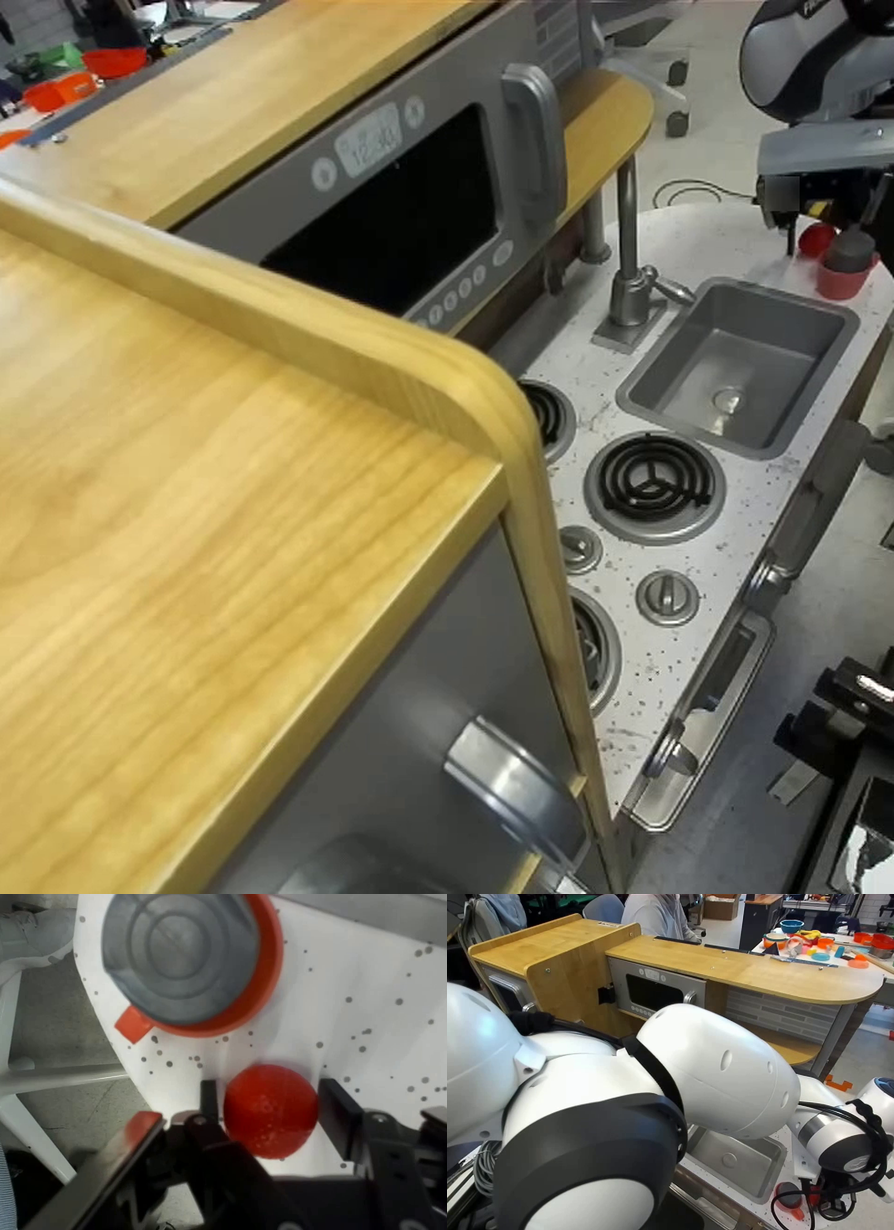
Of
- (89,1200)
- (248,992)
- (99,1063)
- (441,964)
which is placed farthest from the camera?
(99,1063)

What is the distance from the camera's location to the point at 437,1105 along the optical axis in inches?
6.57

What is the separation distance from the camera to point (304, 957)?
153 millimetres

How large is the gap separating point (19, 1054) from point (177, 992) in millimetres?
874

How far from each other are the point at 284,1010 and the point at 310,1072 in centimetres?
3.3

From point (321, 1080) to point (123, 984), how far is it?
10.7 centimetres

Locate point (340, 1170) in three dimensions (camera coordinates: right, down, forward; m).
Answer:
(0.063, 0.058, 0.185)

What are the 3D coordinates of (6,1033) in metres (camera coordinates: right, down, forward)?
(-0.424, -0.055, 0.656)

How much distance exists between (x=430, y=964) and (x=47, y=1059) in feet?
2.801

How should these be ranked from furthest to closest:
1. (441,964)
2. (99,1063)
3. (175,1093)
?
(99,1063)
(175,1093)
(441,964)

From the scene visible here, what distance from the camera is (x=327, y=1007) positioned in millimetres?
158

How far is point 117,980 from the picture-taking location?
0.318 ft

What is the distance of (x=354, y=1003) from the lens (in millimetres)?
156

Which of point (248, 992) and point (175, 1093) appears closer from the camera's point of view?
point (248, 992)

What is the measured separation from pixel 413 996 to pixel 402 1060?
0.098 feet

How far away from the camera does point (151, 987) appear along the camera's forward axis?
3.79 inches

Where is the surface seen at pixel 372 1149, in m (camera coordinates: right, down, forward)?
(0.043, 0.025, 0.100)

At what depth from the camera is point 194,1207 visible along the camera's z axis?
89.4cm

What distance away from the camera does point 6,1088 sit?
640 mm

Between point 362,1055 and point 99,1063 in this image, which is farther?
point 99,1063

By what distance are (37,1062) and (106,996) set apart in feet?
2.531

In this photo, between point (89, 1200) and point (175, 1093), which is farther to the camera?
point (175, 1093)

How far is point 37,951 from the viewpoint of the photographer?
0.579 m
